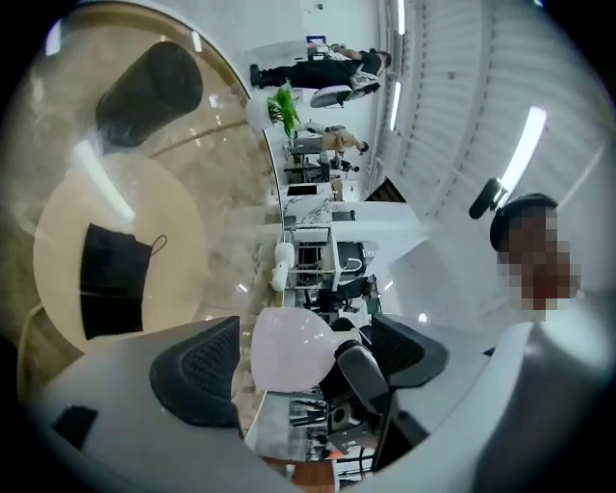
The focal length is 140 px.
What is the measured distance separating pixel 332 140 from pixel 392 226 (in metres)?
2.25

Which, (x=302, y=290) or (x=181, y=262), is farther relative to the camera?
(x=302, y=290)

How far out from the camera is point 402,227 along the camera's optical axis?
6.816 ft

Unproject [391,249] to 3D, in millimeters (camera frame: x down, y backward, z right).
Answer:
(85, -3736, 2279)

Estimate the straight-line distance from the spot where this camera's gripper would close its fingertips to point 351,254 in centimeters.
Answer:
219.4

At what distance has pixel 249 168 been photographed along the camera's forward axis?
32.9 centimetres

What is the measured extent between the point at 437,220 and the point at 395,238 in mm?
979

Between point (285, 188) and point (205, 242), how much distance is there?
201.5 centimetres

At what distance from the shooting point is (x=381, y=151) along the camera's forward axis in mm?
4122

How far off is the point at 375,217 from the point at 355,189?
3.29 meters

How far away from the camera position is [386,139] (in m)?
3.72

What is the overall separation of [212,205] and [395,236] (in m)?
2.47

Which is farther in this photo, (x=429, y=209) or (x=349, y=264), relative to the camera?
(x=429, y=209)

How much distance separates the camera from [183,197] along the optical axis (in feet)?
0.99

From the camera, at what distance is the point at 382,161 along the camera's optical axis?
4.22m

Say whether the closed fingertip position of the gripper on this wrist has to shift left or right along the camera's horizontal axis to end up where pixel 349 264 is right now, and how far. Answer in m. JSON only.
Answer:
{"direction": "right", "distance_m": 0.576}

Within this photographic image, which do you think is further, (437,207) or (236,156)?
(437,207)

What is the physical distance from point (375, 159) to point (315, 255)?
4420 millimetres

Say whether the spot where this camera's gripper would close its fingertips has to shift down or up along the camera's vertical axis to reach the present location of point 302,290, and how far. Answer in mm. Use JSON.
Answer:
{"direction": "down", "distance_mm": 522}

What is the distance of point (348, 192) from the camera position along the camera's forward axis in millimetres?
5634

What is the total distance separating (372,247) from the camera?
3.65 metres

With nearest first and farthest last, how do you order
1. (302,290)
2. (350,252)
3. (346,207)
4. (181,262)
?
(181,262) → (302,290) → (350,252) → (346,207)

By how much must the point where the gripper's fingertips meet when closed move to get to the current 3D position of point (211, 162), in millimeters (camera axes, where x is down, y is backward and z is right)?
(-252, -167, -237)

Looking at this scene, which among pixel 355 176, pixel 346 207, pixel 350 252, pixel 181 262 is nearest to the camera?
pixel 181 262

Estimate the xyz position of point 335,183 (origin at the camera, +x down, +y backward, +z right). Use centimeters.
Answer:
(-137.9, -299.7, 57.4)

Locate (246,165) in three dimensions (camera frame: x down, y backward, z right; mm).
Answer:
(-203, -320, -154)

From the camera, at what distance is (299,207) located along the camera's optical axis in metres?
2.04
